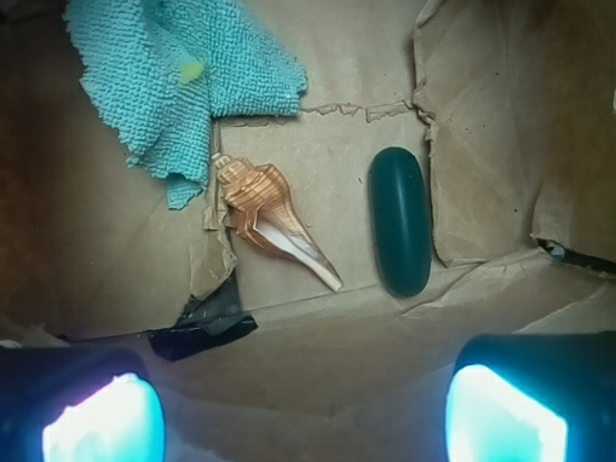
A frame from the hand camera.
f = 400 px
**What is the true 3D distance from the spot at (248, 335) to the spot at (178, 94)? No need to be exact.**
approximately 116 mm

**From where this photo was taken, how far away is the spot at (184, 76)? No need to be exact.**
approximately 159 mm

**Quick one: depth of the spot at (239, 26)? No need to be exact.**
approximately 162 mm

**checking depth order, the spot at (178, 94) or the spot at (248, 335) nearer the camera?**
the spot at (178, 94)

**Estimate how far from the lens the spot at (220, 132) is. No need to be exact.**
approximately 193 mm

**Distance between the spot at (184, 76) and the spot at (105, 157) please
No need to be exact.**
approximately 59 mm

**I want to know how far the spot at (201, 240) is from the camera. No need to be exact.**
approximately 192 mm

